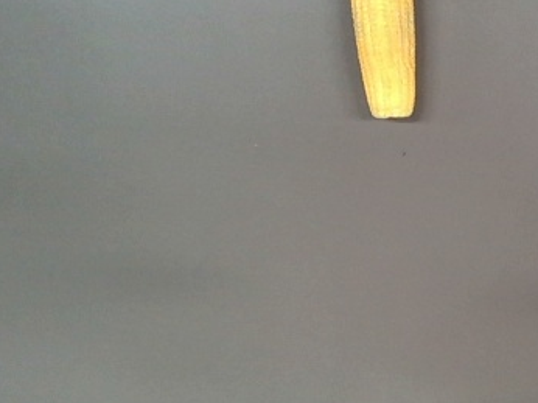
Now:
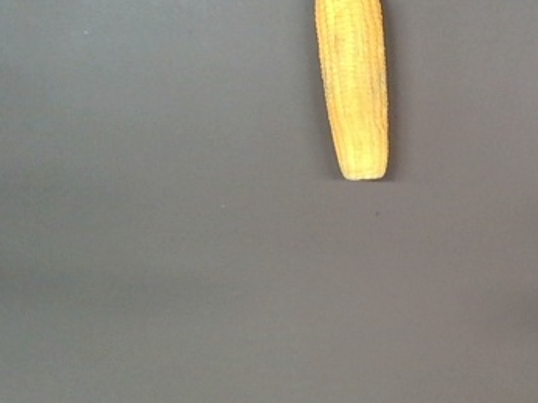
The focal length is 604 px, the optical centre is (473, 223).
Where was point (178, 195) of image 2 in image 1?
[213, 133]
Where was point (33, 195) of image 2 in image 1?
[76, 132]
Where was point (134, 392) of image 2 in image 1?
[172, 325]
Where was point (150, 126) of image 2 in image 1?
[186, 66]
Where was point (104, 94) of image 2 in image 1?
[143, 34]
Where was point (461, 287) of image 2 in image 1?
[484, 226]
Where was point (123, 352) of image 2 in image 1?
[161, 286]
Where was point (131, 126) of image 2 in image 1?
[168, 66]
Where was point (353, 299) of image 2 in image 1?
[380, 237]
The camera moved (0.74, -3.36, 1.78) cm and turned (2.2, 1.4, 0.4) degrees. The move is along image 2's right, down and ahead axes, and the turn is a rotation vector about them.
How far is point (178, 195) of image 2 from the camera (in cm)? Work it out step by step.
In image 1: (213, 133)
Lens distortion: small
Without the rotation = (213, 133) rotated by (-2.2, -1.4, -0.4) degrees = (196, 158)
Parallax in y = 158 − 195 = -37 px
Pixels from centre = 158 − 223 = -65 px
Depth = (focal length × move down − pixels from centre × move ahead) ÷ parallax = (604 × (-3.36) − (-65) × 1.78) ÷ (-37) = (-2029.44 − (-115.7)) ÷ (-37) = -1913.74 ÷ (-37) = 51.7 cm
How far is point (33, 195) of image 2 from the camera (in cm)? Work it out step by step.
In image 1: (76, 132)
Lens distortion: too large to triangulate
Depth ≈ 51.3 cm
